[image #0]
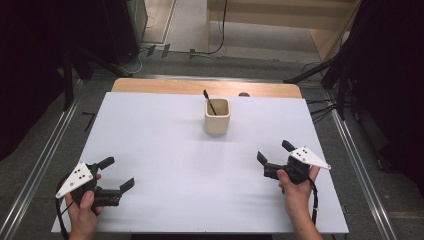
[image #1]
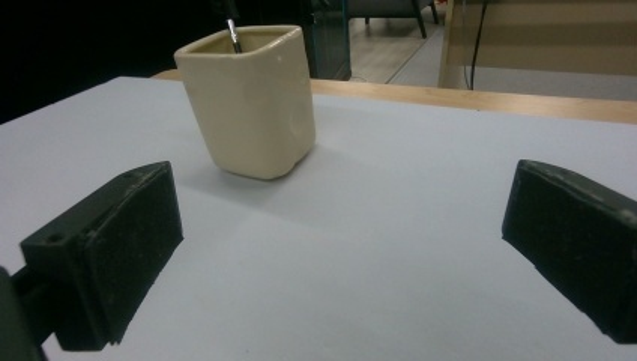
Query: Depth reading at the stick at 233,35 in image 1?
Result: 27.9 centimetres
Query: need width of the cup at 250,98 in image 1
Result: 9.6 centimetres
